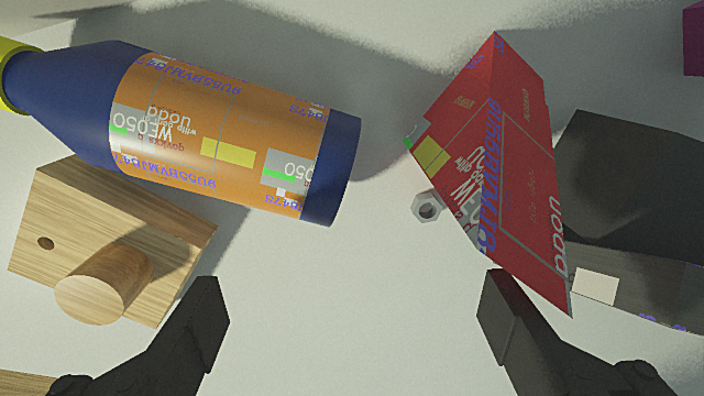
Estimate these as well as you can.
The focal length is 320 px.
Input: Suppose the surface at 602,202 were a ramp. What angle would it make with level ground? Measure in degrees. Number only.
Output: 90
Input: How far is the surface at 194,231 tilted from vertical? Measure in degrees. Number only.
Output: 0
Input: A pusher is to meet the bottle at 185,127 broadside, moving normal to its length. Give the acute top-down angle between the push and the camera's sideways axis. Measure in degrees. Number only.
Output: 69
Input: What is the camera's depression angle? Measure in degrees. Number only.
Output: 65
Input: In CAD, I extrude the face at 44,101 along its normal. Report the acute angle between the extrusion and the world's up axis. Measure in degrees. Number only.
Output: 27
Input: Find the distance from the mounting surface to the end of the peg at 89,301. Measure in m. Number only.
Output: 0.028
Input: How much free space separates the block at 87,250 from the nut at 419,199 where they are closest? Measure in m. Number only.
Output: 0.122
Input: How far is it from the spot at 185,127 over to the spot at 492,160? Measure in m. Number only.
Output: 0.112
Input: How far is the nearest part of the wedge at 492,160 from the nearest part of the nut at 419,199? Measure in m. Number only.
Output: 0.014
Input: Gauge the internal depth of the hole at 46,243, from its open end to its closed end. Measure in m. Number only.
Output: 0.005
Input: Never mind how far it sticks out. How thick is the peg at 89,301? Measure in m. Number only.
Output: 0.032
